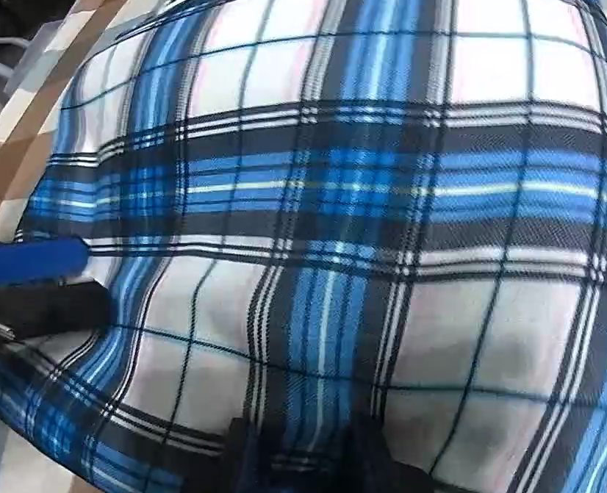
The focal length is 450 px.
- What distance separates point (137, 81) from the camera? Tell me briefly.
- Somewhere near 6.6 inches.
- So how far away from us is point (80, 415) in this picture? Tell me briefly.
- Estimated at 5.7 inches.
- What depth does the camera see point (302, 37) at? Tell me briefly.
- Maybe 5.4 inches.
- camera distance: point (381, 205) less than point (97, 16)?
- Yes
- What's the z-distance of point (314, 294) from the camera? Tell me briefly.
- 4.7 inches or so.
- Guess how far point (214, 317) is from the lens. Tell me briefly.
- Roughly 5.2 inches from the viewpoint.
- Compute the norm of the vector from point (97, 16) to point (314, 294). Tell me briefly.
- That's roughly 15.1 inches.
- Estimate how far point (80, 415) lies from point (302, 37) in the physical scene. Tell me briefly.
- I get 6.0 inches.
